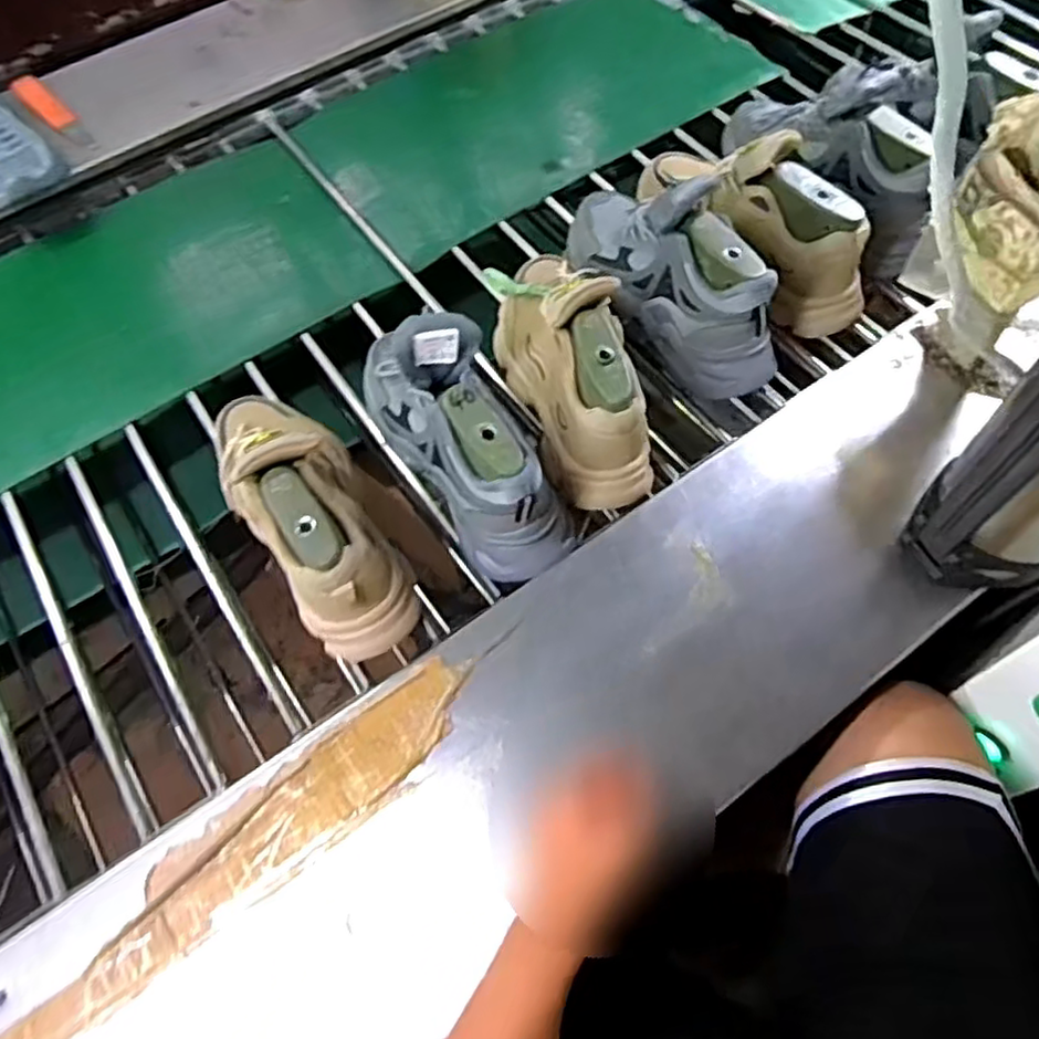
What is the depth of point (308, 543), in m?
0.624
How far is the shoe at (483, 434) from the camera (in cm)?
67.7
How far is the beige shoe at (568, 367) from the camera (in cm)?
73.4
